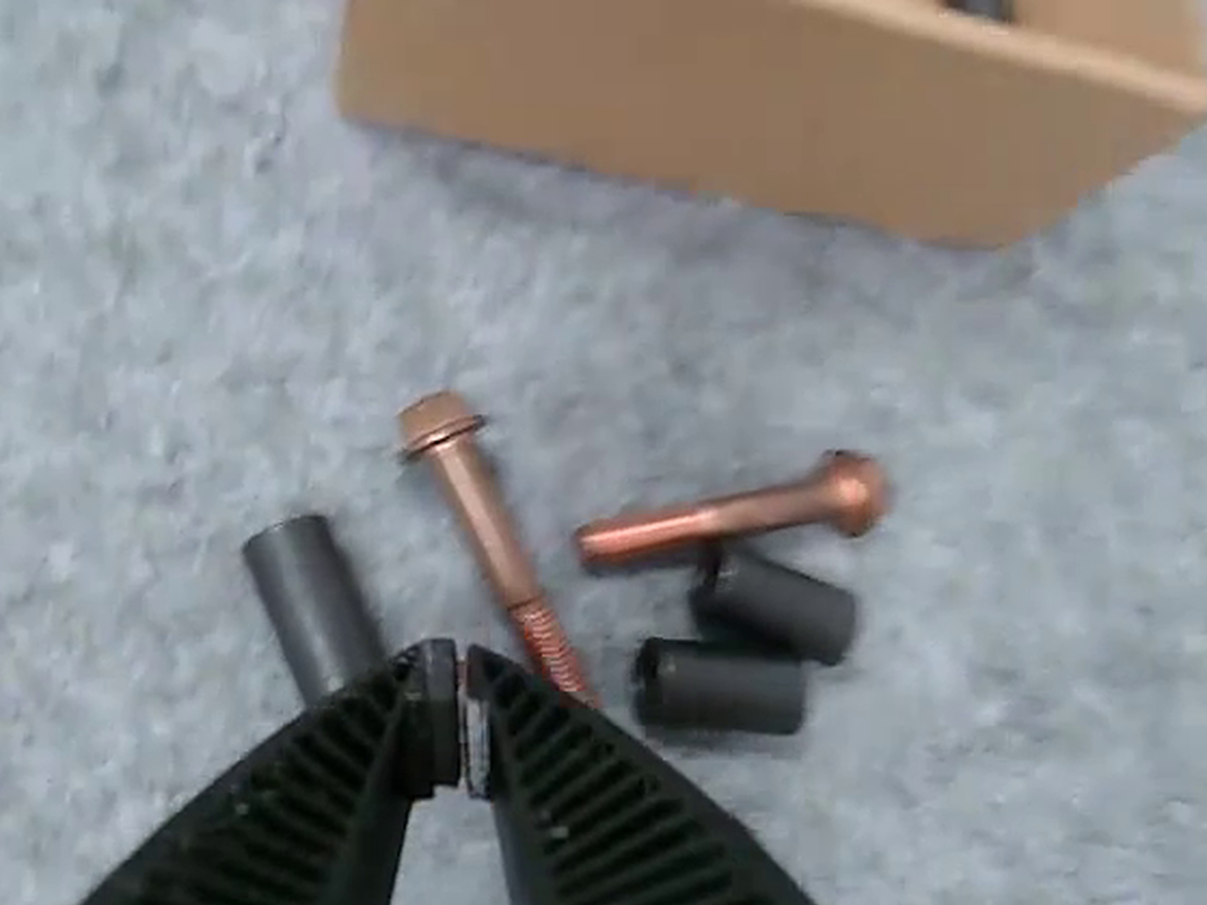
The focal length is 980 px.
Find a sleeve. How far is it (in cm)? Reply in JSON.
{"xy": [309, 603], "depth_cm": 17.2}
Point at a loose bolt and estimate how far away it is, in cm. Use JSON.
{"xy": [486, 521], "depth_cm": 18.5}
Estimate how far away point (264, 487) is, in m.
0.19
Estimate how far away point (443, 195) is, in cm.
20.9
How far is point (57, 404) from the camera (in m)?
0.18
